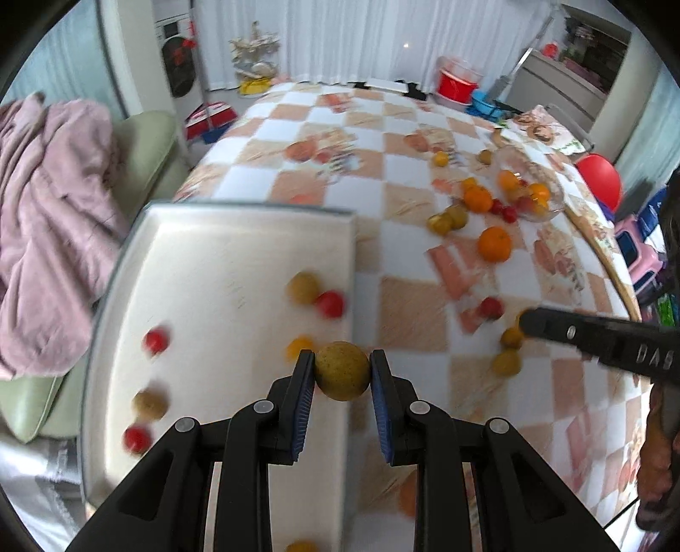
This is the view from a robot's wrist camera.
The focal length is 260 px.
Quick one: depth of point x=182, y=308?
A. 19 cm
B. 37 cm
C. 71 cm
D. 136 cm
A
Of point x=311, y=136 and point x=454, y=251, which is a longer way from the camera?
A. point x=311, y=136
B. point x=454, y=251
A
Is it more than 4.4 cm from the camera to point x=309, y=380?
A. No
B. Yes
B
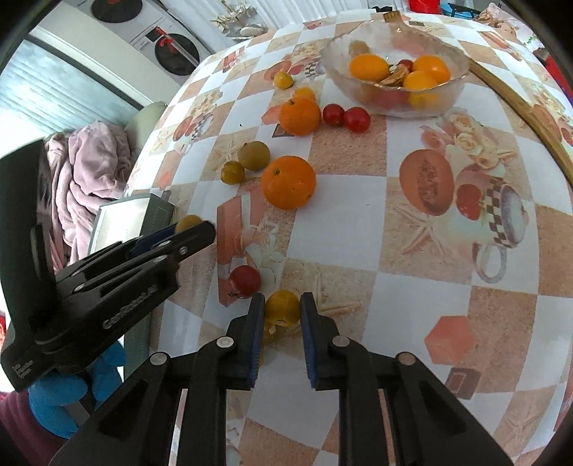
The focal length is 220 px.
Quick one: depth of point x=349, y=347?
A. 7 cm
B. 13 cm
A
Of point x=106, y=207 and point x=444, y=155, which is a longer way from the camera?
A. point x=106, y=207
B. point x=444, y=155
A
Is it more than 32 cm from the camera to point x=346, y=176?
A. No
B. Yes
A
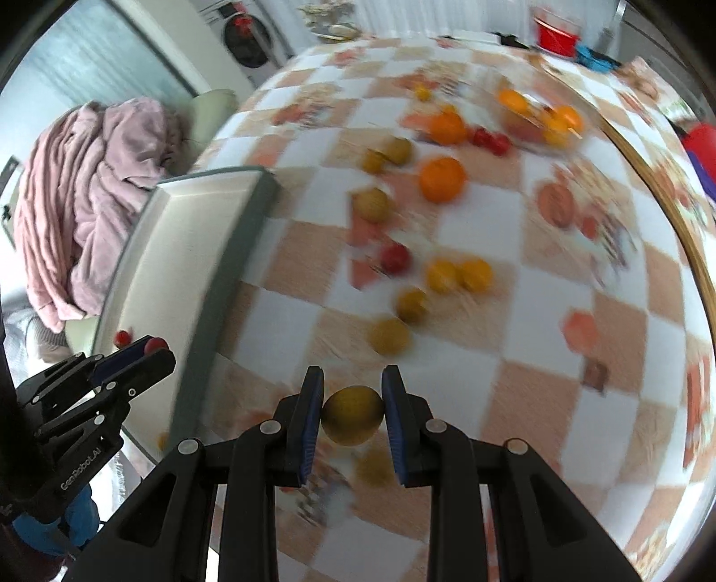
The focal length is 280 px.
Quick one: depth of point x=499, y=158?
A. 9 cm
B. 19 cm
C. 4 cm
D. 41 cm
B
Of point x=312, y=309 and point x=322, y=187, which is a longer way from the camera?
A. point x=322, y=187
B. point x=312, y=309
A
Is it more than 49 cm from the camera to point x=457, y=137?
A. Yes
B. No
B
